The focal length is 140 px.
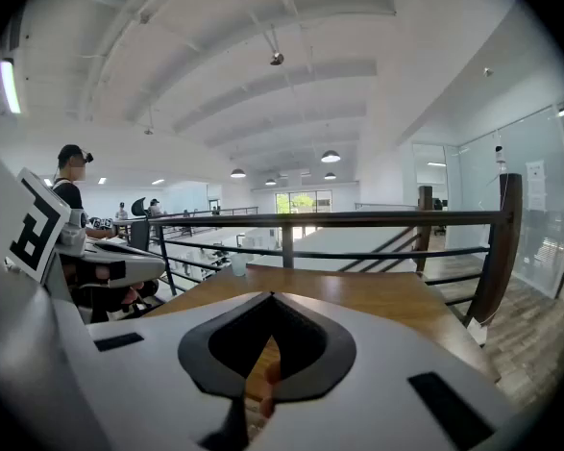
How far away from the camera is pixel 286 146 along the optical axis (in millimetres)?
4393

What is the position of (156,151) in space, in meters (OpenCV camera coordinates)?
(-3.204, -1.879, 2.722)

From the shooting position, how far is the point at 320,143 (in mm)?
4201

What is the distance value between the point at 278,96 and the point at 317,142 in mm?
2029

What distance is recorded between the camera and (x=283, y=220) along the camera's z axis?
81.8 cm

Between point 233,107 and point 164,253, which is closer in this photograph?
point 164,253

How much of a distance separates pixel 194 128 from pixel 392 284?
4623 mm

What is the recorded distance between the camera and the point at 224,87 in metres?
2.08

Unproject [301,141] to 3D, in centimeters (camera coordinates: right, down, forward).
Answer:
(62.1, -261.6, 416.1)

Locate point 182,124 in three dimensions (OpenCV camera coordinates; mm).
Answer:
(-2459, -2498, 2694)

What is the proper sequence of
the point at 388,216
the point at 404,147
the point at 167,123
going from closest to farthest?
the point at 388,216 → the point at 404,147 → the point at 167,123

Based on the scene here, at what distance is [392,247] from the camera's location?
5.925 feet

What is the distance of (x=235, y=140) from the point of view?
3.91 metres

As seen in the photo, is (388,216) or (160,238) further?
(160,238)

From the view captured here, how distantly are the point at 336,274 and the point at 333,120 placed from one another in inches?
162.05

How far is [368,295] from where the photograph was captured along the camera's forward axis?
48.5 centimetres

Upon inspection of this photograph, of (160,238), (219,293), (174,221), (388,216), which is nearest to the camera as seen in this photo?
(219,293)

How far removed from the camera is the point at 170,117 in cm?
234.4

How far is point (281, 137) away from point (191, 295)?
4.52m

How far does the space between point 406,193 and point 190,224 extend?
3.63 meters

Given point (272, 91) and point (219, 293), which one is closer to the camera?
point (219, 293)

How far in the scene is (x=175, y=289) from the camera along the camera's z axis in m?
1.44

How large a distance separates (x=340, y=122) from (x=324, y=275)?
4.20 metres
